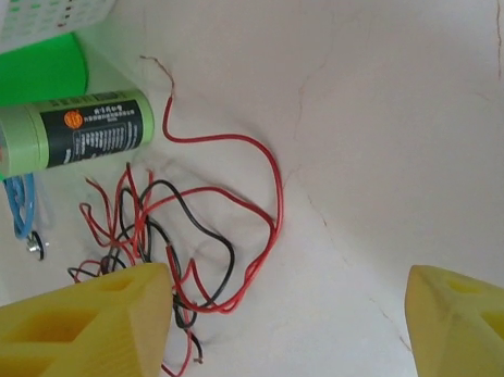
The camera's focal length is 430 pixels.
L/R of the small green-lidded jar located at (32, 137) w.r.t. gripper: left
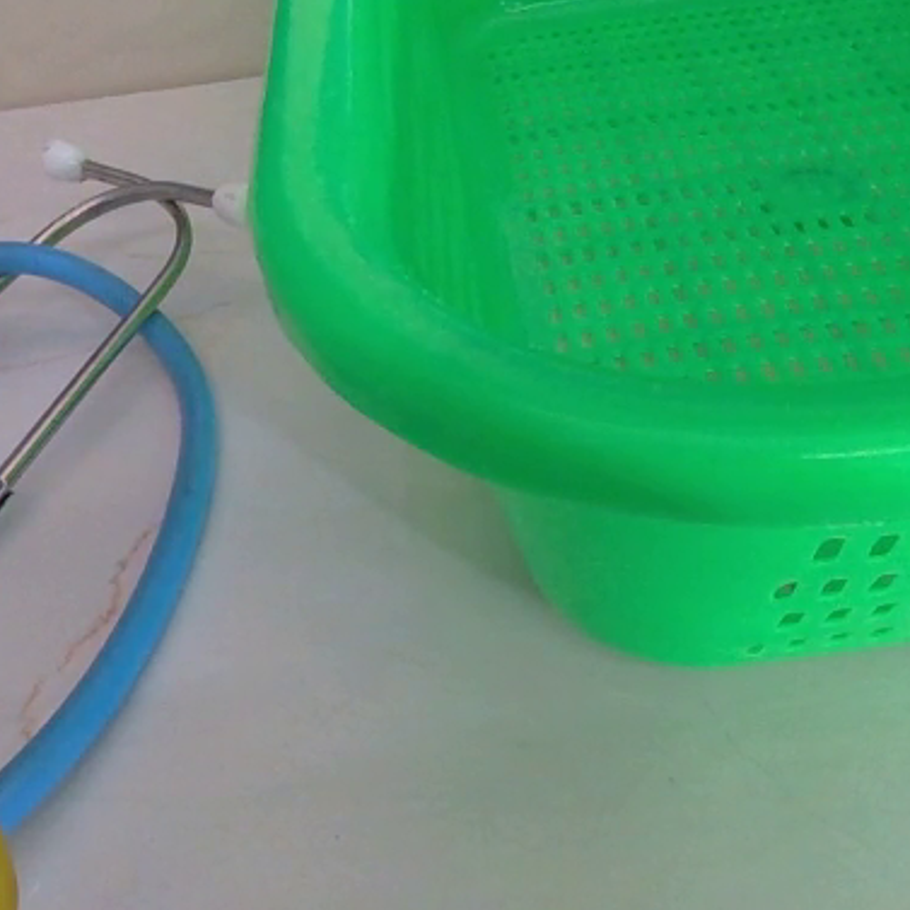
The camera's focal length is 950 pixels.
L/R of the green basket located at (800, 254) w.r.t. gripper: right
